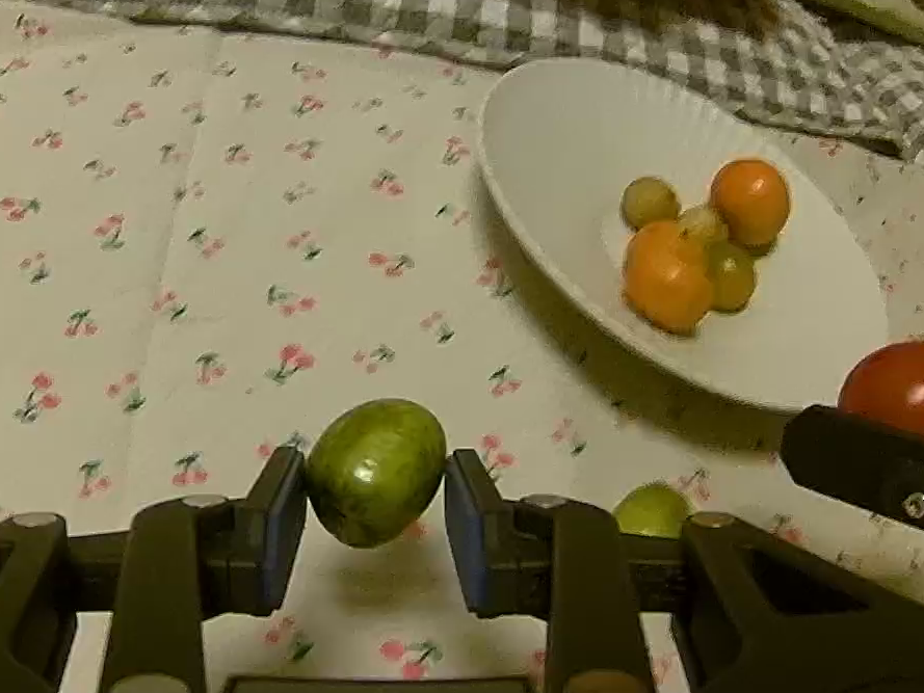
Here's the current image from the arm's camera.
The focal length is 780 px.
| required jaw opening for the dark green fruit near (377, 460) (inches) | 1.2 |
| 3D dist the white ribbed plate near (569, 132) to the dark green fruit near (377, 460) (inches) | 9.8 |
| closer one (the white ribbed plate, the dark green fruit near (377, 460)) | dark green fruit |
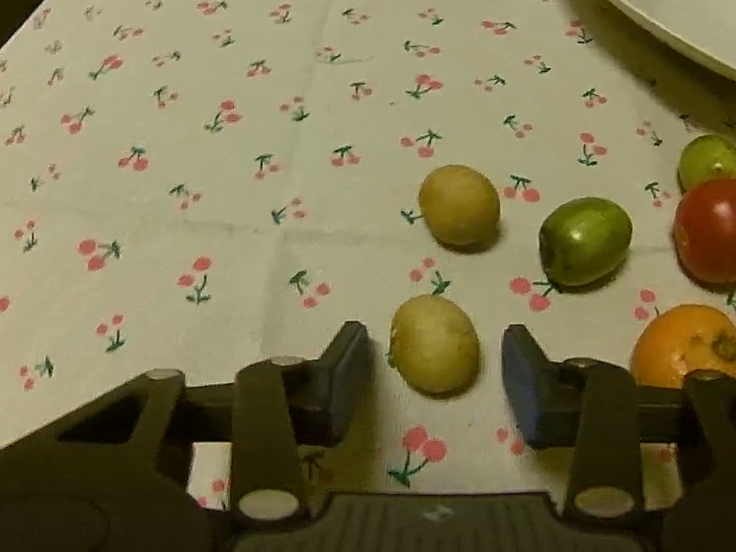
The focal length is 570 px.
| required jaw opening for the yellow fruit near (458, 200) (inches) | 1.0 |
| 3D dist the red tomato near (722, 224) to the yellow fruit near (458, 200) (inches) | 3.5 |
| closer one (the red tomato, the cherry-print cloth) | red tomato |
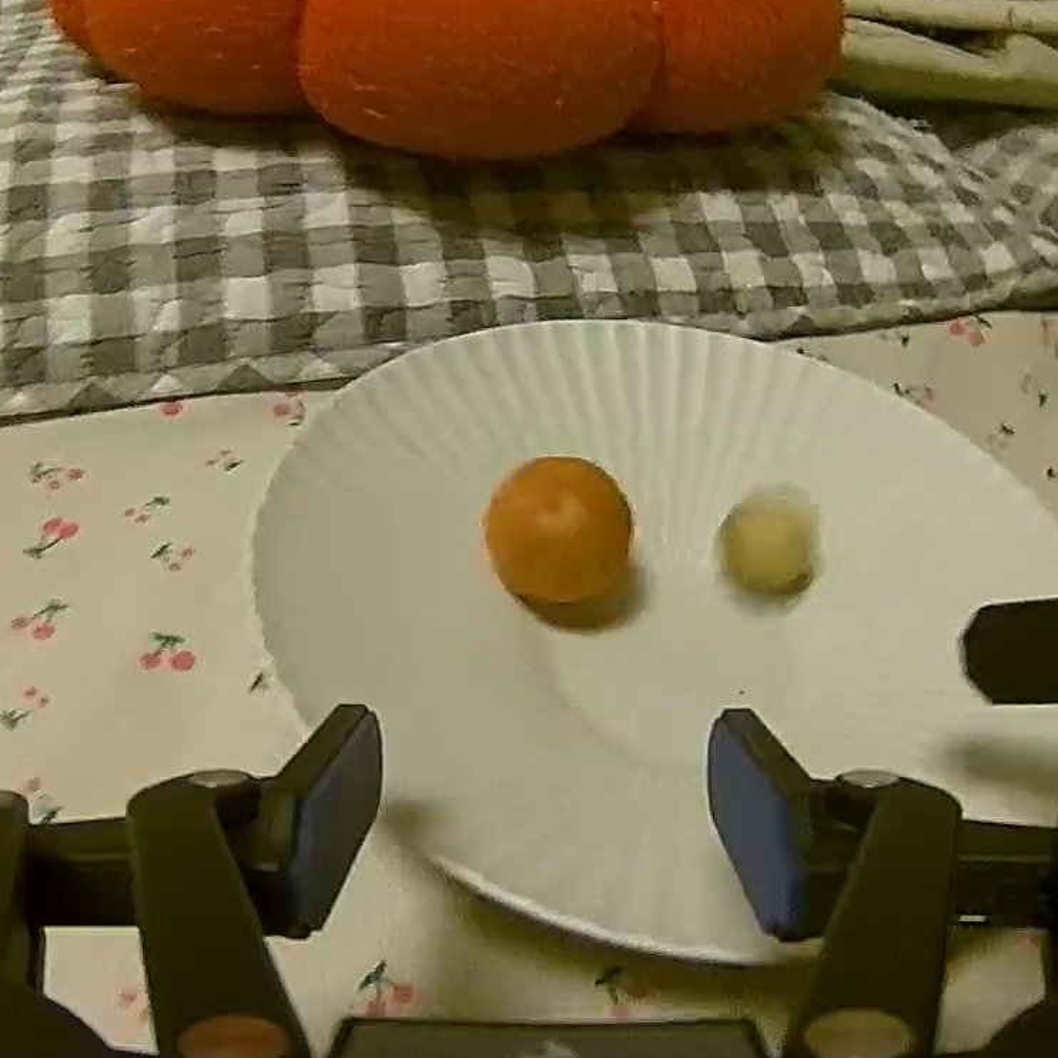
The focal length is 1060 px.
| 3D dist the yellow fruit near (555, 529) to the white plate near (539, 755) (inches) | 2.3 |
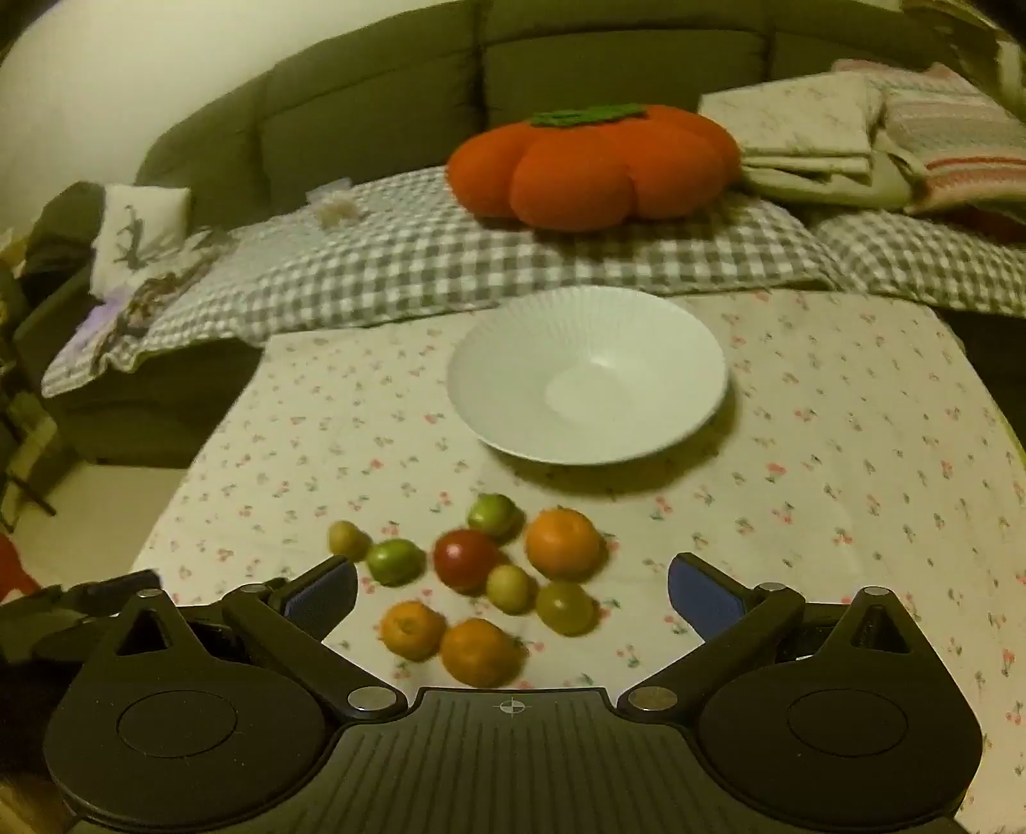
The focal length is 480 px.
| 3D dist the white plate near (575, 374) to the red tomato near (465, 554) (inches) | 7.7 |
